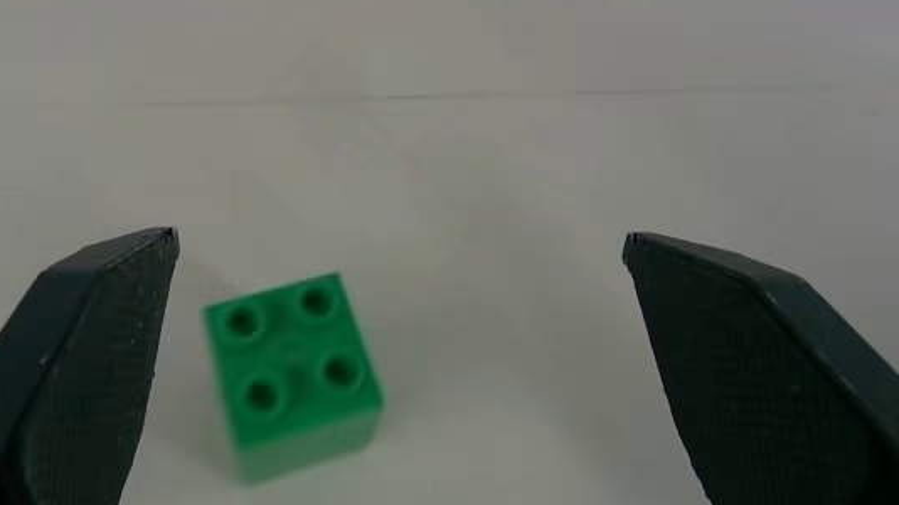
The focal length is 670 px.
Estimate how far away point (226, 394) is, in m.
0.138
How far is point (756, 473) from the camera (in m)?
0.071
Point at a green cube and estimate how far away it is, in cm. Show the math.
Position in the image: (288, 372)
Edge pixels: (221, 396), (369, 357)
Span in the image = sqrt((369 - 221)^2 + (396 - 357)^2) = 153 px
Actual span ≈ 3.2 cm
Distance from the camera = focal length * actual span / span in the image = 670 * 3.2 / 153 = 14.0 cm
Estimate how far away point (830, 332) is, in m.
0.066
